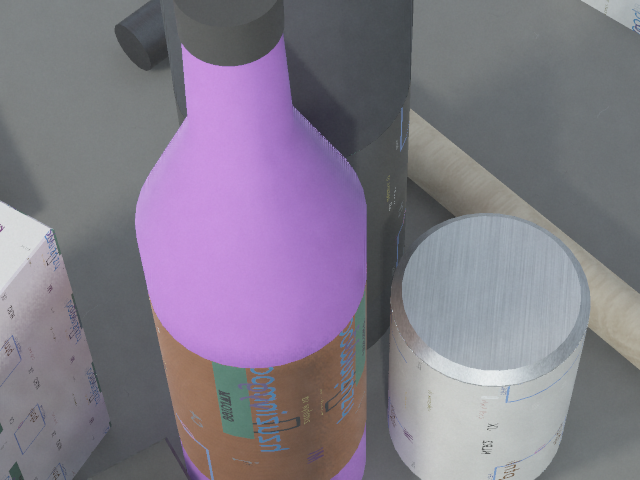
Of pixel (48,382) and the bottle at (256,263), the camera is farther from pixel (48,382).
In this photo, of the can at (484,348) and pixel (113,21), the more distant one is pixel (113,21).
Of pixel (455,178) and pixel (239,304), the one farther from the camera is pixel (455,178).
